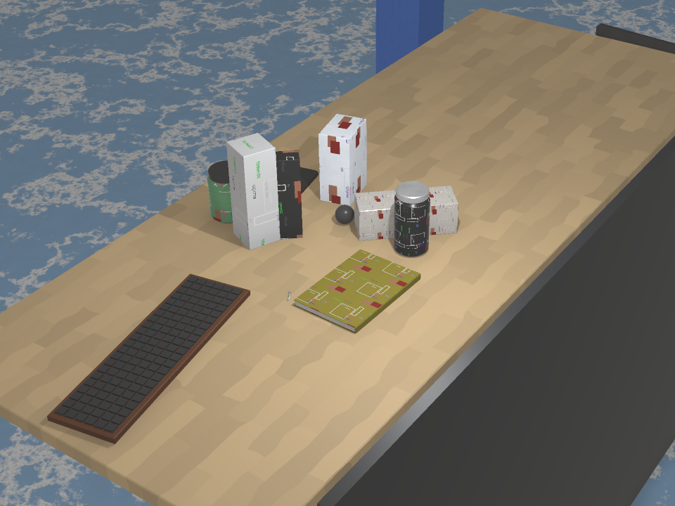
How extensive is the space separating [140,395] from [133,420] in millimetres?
52

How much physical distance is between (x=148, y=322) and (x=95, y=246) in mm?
1983

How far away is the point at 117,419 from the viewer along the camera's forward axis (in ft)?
5.842

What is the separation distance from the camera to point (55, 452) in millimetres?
3060

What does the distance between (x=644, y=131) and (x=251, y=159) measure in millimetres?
1003

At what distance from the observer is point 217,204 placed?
7.415 ft

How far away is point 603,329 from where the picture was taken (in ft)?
7.041

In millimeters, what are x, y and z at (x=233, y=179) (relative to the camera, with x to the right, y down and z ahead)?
(-202, -142, 2168)

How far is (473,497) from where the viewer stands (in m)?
1.835

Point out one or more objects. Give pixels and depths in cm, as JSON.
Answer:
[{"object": "box", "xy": [289, 194], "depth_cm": 217.9}, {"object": "book", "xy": [357, 290], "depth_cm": 206.7}]

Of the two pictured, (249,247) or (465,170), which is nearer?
(249,247)

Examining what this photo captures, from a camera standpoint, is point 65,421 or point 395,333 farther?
point 395,333

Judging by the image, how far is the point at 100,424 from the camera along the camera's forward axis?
177.3 centimetres

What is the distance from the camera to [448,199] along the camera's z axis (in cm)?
222.0

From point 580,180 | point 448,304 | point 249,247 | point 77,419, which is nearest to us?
point 77,419

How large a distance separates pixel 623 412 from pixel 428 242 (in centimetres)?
66.5

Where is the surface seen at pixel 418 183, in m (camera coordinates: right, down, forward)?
(0.155, -0.134, 2.142)

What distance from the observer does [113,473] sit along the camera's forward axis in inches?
67.54
